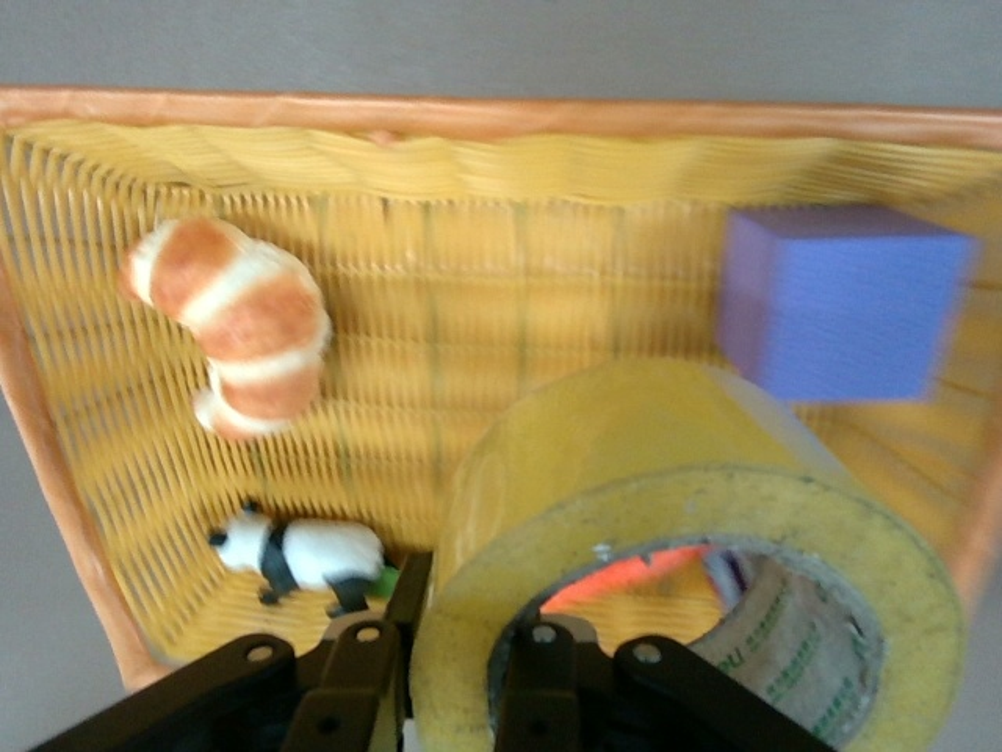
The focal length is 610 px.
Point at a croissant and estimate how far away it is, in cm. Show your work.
Pixel: (248, 301)
Edges: (180, 222), (295, 416)
Apparent size = √((295 − 180)² + (416 − 222)²) = 226 px
Real size ≈ 9.0 cm
Depth = focal length × real size / apparent size = 610 × 9.0 / 226 = 24.3 cm
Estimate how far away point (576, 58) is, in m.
0.240
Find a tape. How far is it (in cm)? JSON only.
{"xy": [631, 458], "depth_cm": 10.5}
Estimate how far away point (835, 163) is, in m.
0.210
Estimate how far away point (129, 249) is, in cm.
24.7
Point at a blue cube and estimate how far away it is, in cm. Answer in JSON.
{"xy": [839, 296], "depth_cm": 20.5}
